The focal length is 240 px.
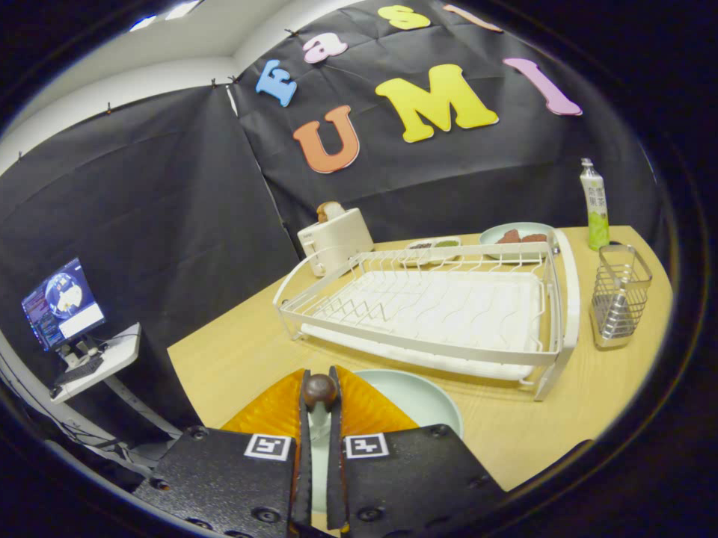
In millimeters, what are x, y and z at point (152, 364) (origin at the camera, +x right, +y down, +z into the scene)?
(-849, 467, 648)

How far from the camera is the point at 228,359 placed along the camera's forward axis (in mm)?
379

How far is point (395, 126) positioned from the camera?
709 millimetres

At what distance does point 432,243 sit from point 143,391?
52.57 inches

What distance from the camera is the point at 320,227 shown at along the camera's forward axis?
62.1cm

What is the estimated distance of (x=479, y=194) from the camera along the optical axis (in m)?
0.682

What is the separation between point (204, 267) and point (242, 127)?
95.4 cm

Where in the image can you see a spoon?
(320, 389)

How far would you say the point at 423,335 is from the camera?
11.95 inches

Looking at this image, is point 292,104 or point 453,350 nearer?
point 453,350

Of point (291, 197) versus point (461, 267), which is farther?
point (291, 197)

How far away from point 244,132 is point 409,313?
139.8 cm

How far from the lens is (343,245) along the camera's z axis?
654mm

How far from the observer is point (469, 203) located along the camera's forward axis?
71.4cm

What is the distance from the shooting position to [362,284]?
54.5 cm

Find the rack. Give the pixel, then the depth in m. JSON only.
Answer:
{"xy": [434, 306], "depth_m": 0.370}

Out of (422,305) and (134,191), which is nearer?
(422,305)

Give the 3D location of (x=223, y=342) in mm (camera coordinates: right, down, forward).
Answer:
(-298, 191, 453)

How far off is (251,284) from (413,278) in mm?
839
